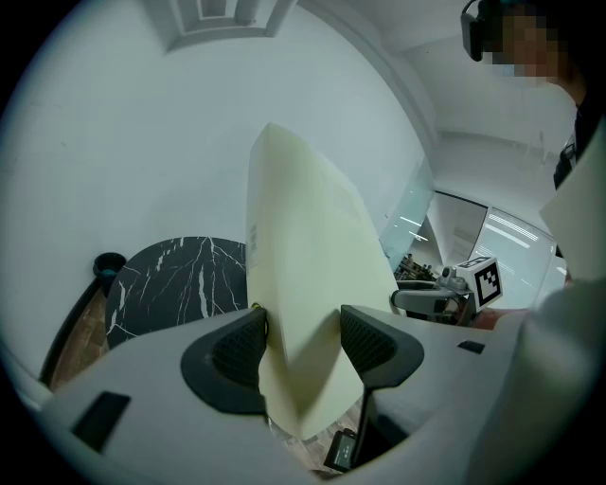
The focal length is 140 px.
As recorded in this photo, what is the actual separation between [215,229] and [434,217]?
428.3 centimetres

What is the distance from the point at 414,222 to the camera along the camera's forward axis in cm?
193.2

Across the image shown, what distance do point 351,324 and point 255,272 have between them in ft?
0.24

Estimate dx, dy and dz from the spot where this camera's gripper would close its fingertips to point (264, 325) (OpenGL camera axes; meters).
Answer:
(-0.032, -0.001, 0.028)

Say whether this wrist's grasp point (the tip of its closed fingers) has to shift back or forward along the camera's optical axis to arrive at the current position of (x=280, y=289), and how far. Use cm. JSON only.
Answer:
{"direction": "back", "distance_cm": 2.6}

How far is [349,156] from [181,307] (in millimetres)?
1387

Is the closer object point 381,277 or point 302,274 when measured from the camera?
point 302,274

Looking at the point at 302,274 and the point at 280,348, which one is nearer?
the point at 280,348

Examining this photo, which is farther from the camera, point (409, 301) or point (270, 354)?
point (409, 301)

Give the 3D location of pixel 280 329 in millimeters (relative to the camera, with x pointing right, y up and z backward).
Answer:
(-13, -52, -74)

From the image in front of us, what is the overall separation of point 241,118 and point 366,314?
107.9 centimetres

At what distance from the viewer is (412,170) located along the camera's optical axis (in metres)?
1.52

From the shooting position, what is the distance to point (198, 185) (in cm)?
72.8

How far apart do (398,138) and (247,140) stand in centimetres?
156.9

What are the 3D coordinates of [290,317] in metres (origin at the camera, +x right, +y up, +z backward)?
(-0.008, -0.047, -0.080)

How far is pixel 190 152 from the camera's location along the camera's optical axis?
64.0 cm

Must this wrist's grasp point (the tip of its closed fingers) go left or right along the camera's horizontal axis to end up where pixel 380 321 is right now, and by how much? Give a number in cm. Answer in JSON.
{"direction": "right", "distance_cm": 3.1}

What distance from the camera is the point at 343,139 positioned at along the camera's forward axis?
1005 mm

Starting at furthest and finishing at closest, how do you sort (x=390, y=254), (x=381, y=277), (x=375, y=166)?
(x=390, y=254) → (x=375, y=166) → (x=381, y=277)

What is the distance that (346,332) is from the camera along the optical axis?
8.4cm

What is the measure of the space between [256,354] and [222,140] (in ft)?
3.35

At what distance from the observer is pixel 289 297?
0.09 metres

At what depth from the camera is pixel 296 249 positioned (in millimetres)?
101

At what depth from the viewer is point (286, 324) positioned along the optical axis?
0.253 feet

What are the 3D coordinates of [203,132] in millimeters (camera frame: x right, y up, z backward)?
(-589, 637, -626)

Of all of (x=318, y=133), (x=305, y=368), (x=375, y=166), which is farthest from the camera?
(x=375, y=166)

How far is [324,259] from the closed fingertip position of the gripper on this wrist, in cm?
3.9
